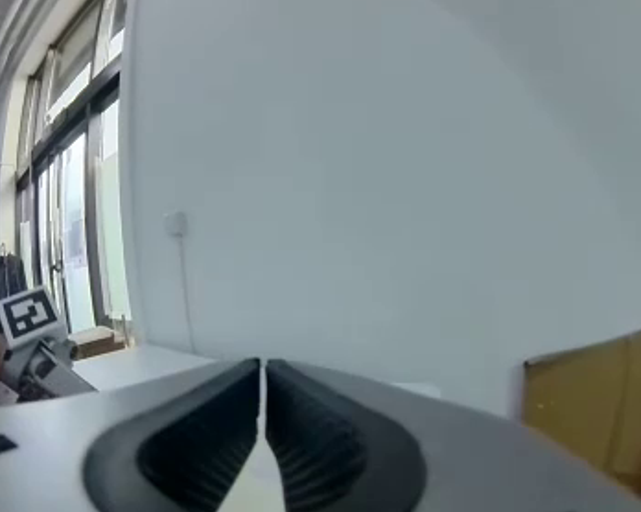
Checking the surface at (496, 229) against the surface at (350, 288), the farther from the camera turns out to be the surface at (350, 288).
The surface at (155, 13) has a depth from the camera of 94 cm.
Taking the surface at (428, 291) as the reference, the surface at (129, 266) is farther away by 34 cm.
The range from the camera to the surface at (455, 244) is 67 cm.
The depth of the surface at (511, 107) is 59 cm.
